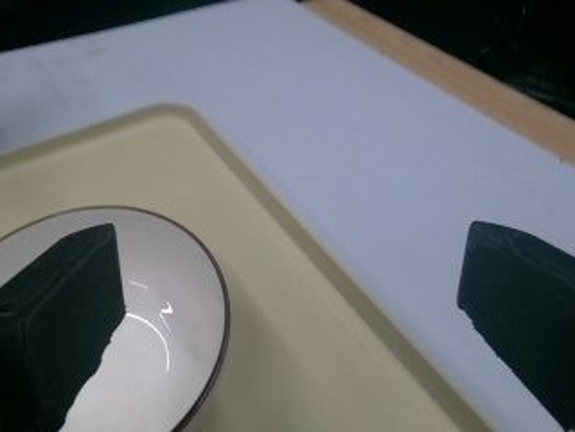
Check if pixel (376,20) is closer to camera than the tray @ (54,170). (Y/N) N
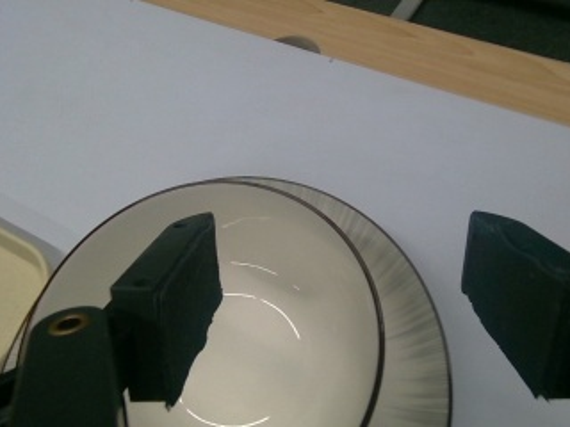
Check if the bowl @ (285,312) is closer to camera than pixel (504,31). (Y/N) Y
